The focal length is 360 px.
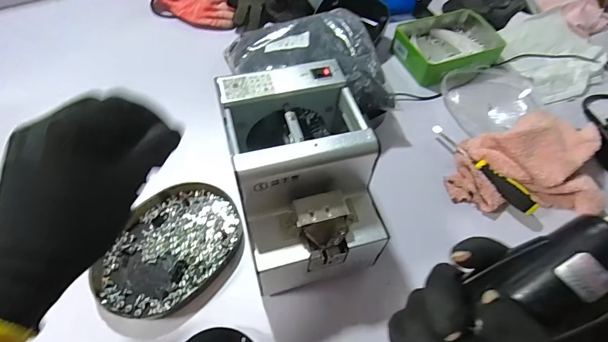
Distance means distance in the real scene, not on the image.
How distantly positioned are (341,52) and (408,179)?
189 millimetres

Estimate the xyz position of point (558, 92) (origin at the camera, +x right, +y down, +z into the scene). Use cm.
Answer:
(38.5, -11.8, 53.9)

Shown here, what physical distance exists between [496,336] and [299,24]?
1.459 feet

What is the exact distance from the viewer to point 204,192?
1.411 ft

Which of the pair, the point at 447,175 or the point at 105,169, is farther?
the point at 447,175

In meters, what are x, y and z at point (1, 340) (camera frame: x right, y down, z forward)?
(-0.145, 0.081, 0.171)

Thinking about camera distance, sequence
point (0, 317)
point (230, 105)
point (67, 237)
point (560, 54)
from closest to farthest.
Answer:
point (0, 317), point (67, 237), point (230, 105), point (560, 54)

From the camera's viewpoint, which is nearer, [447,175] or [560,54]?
[447,175]

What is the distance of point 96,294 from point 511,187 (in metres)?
0.469

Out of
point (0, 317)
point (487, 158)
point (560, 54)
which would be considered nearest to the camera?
point (0, 317)

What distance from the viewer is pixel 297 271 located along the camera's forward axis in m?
0.376

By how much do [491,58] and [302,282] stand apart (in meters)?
0.452

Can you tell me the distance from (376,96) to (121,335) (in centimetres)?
38.7

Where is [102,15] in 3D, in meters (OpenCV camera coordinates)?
(-0.357, -0.274, 0.631)

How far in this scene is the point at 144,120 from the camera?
0.783 ft

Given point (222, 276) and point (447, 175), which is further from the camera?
point (447, 175)

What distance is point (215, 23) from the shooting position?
0.601 metres

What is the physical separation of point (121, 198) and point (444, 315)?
0.664ft

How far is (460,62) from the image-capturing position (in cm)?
54.1

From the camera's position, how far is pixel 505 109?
20.36 inches

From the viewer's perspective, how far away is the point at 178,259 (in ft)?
1.261

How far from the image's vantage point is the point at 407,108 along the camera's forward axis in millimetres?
517

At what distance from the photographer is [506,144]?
438 millimetres
